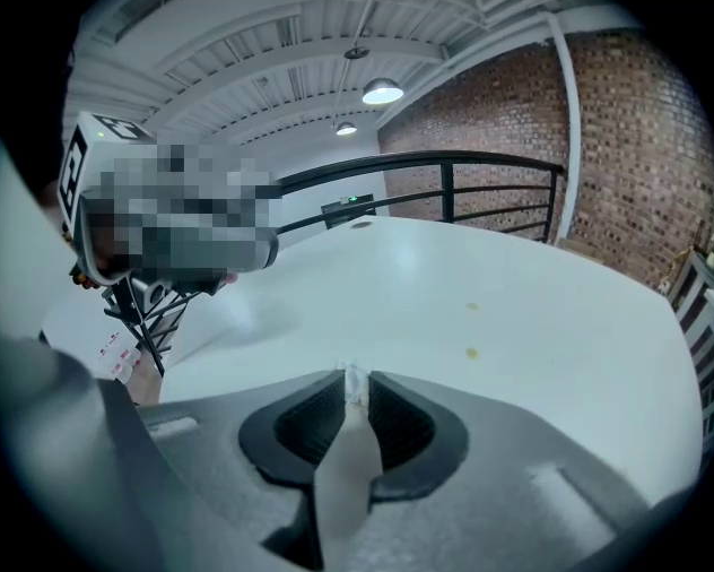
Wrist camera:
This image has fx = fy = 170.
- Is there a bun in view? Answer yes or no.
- no
- Which has more distance from the camera: the spot at pixel 354,361 or the spot at pixel 270,144?
- The spot at pixel 270,144 lies farther out.
- closer to camera: the spot at pixel 354,169 or the spot at pixel 357,190?
- That would be the spot at pixel 354,169.
- Is a white counter in the frame? Answer yes or no.
- yes
